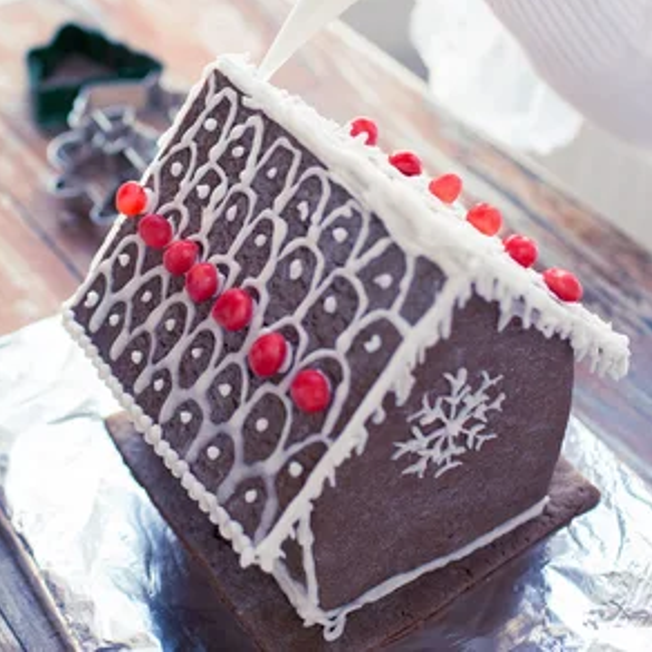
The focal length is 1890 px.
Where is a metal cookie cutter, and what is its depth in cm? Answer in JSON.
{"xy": [110, 141], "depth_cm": 107.1}
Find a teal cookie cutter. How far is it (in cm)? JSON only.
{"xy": [79, 70], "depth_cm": 114.6}
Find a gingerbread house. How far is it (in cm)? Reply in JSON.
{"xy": [333, 344], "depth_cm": 77.3}
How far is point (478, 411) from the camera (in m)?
0.80
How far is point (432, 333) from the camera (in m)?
0.76
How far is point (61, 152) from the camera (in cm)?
107.7
